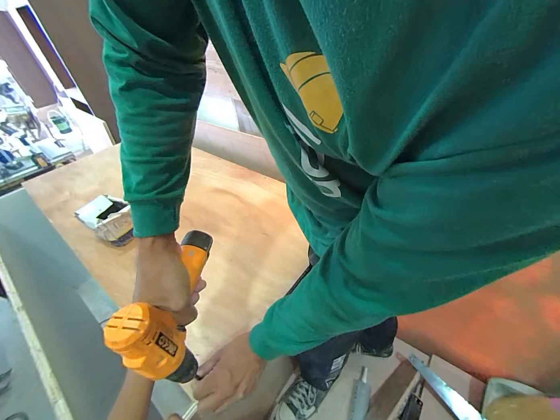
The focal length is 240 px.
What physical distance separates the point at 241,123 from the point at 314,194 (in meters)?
0.916

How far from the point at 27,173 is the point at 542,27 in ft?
9.119

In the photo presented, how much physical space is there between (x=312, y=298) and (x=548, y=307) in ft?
2.458

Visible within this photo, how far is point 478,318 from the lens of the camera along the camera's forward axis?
776 millimetres

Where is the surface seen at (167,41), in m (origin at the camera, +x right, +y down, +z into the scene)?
(-0.128, -0.190, 0.273)

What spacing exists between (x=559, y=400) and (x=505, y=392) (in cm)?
13.2

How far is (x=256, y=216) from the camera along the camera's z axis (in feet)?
2.604

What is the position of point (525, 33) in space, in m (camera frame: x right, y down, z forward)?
(0.079, -0.056, 0.077)

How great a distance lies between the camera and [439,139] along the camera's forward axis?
0.112 m

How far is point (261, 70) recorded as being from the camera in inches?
8.09

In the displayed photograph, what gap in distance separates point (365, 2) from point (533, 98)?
0.240ft

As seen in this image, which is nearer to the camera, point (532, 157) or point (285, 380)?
point (532, 157)

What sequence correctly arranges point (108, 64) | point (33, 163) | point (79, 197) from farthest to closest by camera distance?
point (33, 163), point (79, 197), point (108, 64)

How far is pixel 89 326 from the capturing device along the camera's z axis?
1.313m

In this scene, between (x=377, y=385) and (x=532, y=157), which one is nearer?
(x=532, y=157)

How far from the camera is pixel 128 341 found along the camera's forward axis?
25.9 cm

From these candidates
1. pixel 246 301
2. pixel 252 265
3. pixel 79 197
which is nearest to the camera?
pixel 246 301

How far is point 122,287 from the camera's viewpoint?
0.656 m

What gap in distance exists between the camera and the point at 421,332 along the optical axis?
2.980 ft

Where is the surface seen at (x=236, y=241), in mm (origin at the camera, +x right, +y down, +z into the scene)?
(-126, 92, 705)

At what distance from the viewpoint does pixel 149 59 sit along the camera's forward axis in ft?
0.913

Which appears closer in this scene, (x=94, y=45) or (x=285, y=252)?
(x=285, y=252)

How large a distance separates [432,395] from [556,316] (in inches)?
19.57
